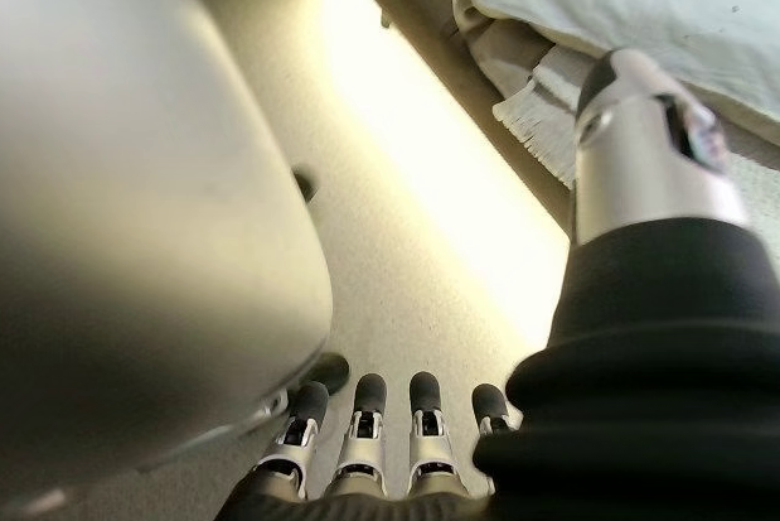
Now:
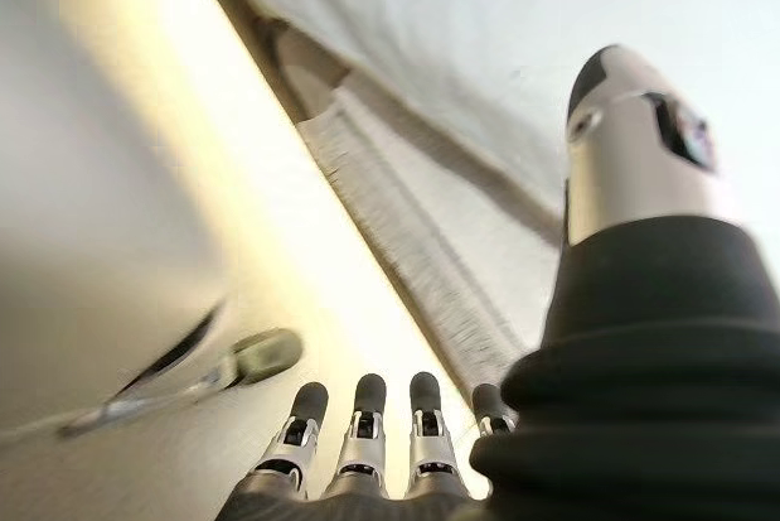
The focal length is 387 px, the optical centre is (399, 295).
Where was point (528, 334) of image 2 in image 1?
hidden
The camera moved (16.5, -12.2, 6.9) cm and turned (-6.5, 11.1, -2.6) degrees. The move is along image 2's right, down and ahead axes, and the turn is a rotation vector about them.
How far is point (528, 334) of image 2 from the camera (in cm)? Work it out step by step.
In image 1: hidden, so can't triangulate
Depth by eye: about 40.8 cm
